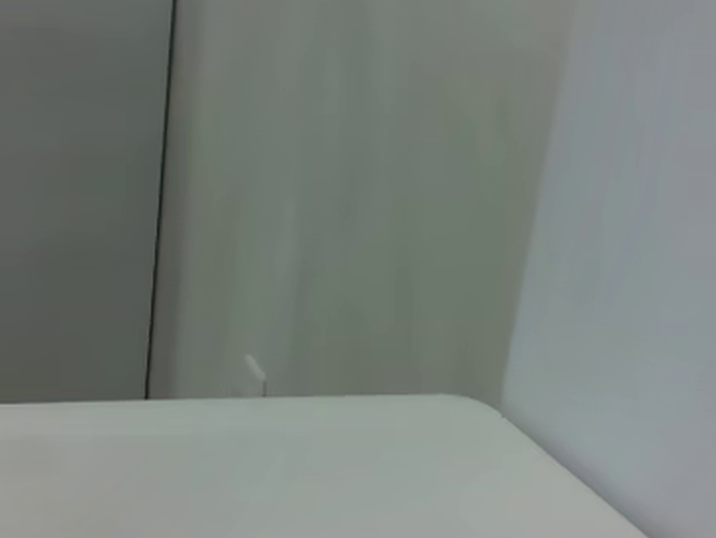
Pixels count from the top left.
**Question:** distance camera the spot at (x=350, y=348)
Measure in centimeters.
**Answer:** 129.1 centimeters

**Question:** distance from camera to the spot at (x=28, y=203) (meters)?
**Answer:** 1.719 meters

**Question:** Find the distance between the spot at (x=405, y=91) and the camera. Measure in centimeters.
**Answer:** 116.0 centimeters

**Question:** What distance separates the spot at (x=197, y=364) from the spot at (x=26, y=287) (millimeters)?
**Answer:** 286 millimeters

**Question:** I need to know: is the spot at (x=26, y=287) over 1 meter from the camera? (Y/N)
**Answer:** Y

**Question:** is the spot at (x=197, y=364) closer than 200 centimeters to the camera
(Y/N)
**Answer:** Y

